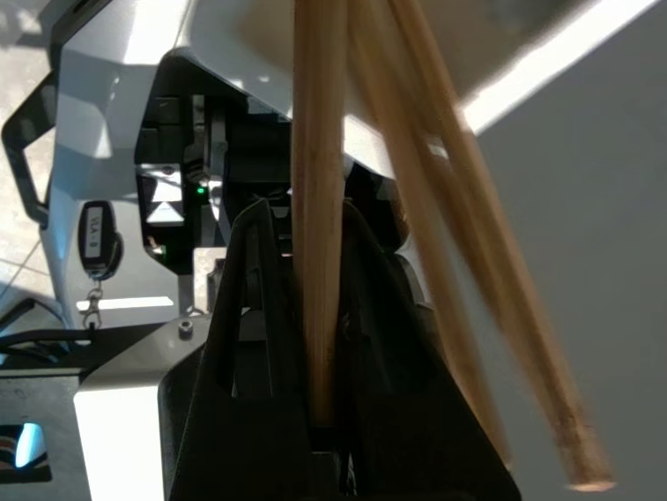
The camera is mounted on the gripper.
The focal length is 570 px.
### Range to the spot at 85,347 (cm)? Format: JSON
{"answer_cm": 35.6}

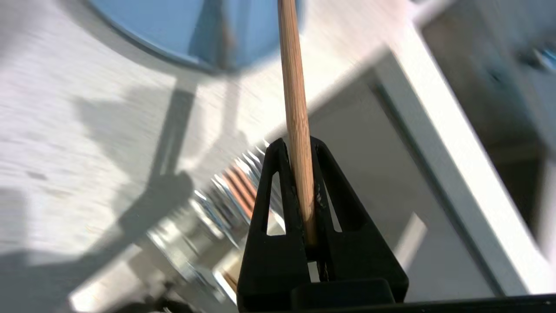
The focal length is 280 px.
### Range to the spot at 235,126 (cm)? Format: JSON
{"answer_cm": 24.4}

